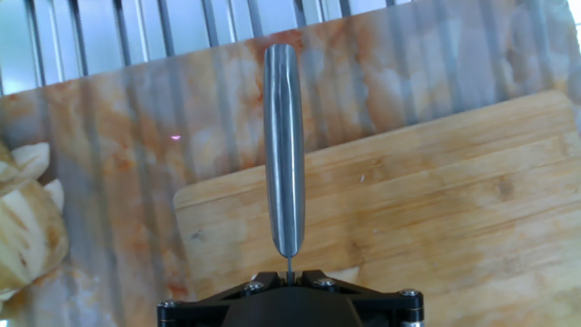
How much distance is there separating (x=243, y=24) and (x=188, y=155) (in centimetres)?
12.8

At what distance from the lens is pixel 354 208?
0.340 m

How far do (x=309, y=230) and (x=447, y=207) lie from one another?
0.115 metres

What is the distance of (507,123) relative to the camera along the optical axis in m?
0.340

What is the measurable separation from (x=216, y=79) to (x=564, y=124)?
0.296 metres

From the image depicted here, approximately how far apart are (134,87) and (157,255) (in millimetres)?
151

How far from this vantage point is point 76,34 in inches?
14.70

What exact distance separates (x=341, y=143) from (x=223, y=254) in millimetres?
139

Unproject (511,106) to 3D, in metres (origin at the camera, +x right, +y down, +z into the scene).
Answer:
(0.180, -0.052, 0.341)

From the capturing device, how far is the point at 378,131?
0.359m

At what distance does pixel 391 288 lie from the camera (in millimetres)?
336

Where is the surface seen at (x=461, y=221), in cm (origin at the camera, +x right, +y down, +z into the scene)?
(13.7, 4.2, 33.7)

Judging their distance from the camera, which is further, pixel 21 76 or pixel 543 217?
pixel 21 76

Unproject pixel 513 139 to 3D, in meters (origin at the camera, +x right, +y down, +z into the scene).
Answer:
(0.180, -0.025, 0.339)

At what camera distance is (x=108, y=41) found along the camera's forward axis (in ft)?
1.221

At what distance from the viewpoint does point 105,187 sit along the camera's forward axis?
1.198 feet

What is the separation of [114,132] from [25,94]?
8.9 cm

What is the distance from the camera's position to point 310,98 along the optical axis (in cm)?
36.2

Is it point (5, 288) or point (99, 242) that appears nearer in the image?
point (5, 288)

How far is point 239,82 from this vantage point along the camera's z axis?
1.195 feet
